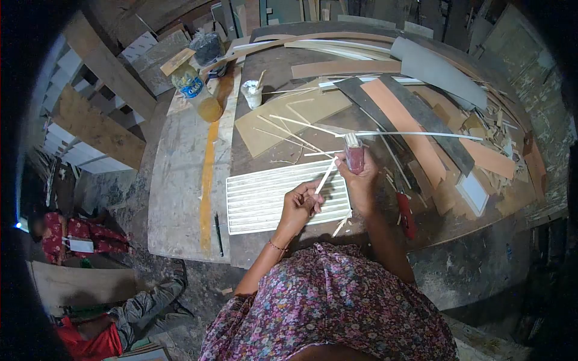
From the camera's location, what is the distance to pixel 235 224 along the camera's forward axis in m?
0.494

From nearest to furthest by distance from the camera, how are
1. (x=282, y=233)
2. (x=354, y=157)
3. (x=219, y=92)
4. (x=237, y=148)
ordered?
1. (x=354, y=157)
2. (x=282, y=233)
3. (x=237, y=148)
4. (x=219, y=92)

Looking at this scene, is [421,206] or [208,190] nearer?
[421,206]

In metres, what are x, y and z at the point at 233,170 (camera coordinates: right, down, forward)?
(-0.201, -0.050, 0.544)

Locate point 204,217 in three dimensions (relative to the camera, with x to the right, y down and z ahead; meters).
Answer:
(-0.320, 0.104, 0.562)

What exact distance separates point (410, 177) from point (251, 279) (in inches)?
19.82

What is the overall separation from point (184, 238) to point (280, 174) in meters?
0.420

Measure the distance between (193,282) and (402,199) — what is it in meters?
1.713

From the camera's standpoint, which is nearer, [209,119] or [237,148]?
[237,148]

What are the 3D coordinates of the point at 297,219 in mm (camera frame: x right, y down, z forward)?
(-4, 60, 336)

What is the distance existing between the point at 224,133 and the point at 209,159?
0.112 m

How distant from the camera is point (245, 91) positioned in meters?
0.518

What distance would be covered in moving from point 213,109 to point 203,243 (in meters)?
0.500

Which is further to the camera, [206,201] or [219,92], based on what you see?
[219,92]

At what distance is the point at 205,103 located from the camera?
23.15 inches

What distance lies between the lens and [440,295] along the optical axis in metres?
1.035

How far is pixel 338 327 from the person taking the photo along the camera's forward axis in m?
0.184

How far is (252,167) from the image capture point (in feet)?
1.774

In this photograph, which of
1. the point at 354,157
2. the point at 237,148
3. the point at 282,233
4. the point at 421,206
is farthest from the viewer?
the point at 237,148

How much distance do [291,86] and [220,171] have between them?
0.399 metres

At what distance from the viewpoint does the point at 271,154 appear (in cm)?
53.9

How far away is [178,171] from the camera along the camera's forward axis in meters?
0.625

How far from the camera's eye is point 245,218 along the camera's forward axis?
497 mm
